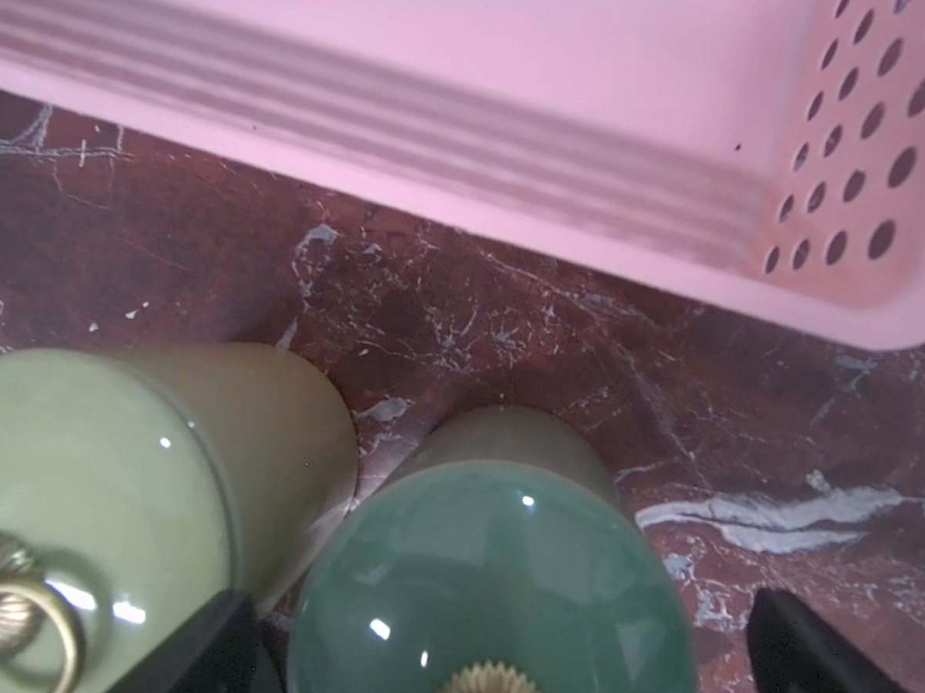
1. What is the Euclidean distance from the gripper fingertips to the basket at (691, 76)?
Around 17 cm to the basket at (691, 76).
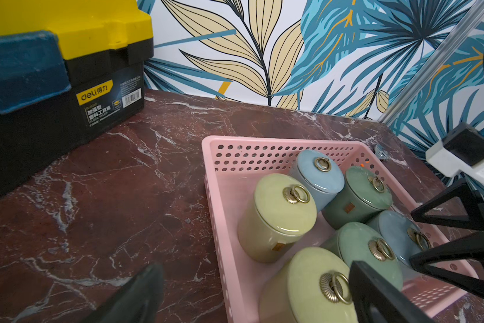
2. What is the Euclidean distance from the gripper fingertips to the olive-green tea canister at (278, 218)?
Around 12 cm to the olive-green tea canister at (278, 218).
